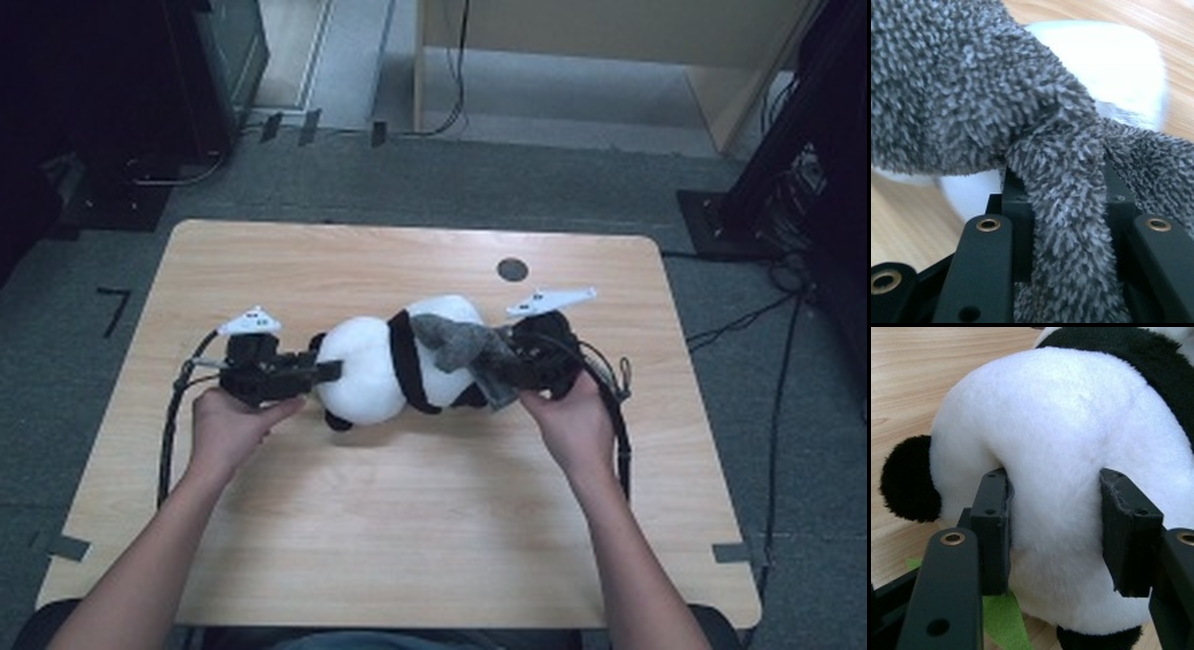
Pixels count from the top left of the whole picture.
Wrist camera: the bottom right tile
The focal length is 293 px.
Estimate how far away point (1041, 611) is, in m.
0.126
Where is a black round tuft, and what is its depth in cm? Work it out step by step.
Position in the image: (909, 489)
Edges: (880, 486), (931, 477)
Size in pixels = √((931 - 880)² + (486 - 477)²) = 52 px
Real size ≈ 2.3 cm
Depth = focal length · real size / size in pixels = 293 · 2.3 / 52 = 13.0 cm
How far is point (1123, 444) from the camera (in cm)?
11.8
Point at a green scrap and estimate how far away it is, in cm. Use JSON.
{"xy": [1003, 626], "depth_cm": 12.6}
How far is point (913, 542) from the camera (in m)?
0.156
